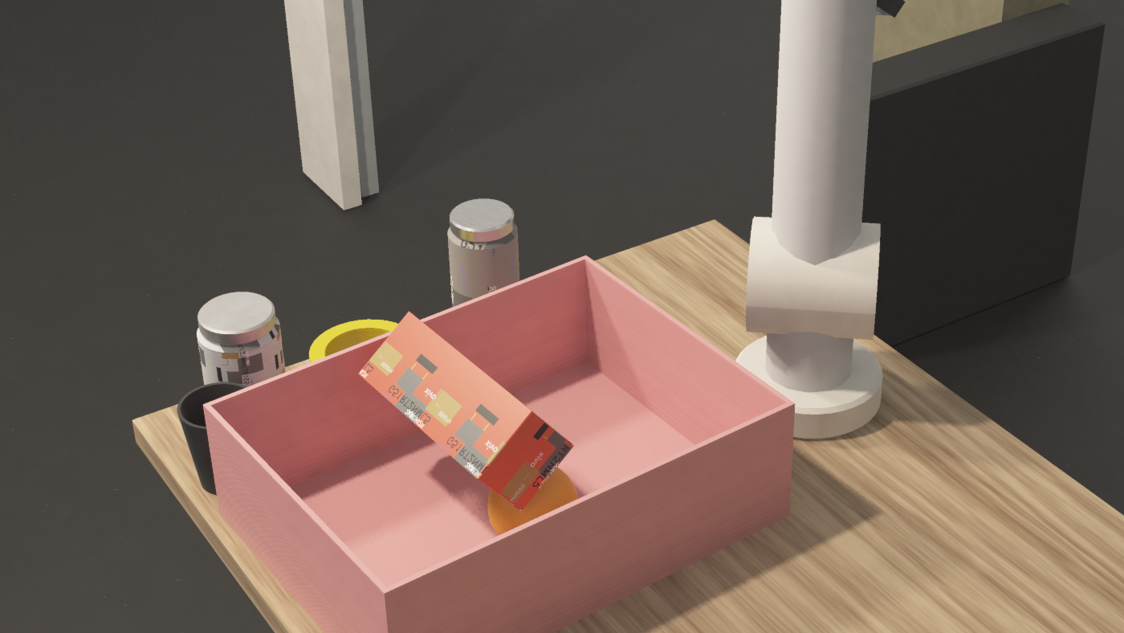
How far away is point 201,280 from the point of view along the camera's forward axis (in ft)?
10.776

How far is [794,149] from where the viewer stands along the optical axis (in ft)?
5.525

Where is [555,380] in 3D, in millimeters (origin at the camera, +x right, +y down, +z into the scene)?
(-7, 61, 1876)

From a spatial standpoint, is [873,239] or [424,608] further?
[873,239]

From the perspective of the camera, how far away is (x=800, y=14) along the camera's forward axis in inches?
64.13

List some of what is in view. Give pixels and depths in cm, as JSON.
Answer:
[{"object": "box", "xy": [466, 411], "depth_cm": 160.1}]

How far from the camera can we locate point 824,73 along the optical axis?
64.61 inches

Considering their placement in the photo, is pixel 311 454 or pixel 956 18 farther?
pixel 956 18

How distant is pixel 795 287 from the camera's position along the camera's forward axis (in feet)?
5.661

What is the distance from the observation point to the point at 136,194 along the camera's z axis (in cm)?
353.8

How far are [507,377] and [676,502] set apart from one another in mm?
301

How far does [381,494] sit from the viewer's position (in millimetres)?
1735

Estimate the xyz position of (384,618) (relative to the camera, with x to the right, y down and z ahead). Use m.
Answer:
(-0.133, 0.226, 1.465)

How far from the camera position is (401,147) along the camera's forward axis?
12.025ft

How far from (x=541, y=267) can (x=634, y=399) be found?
4.785ft

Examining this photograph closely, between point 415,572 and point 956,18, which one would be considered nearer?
point 415,572

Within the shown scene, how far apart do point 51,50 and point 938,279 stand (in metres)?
1.997

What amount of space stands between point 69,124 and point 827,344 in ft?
7.772
